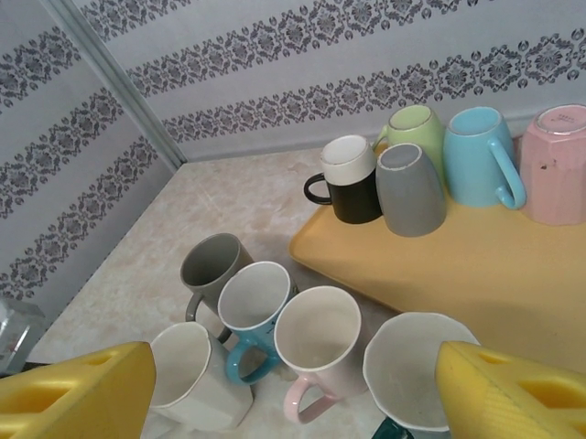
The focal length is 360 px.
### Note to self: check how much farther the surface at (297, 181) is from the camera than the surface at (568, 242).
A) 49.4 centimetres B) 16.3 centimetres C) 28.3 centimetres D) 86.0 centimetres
C

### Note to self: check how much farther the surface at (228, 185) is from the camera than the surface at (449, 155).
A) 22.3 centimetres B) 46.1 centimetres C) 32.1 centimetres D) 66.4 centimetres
C

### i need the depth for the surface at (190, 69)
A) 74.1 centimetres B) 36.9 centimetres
A

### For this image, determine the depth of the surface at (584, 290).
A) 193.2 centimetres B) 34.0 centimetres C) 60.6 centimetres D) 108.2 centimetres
B

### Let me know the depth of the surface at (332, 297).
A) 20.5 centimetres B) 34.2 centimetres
B

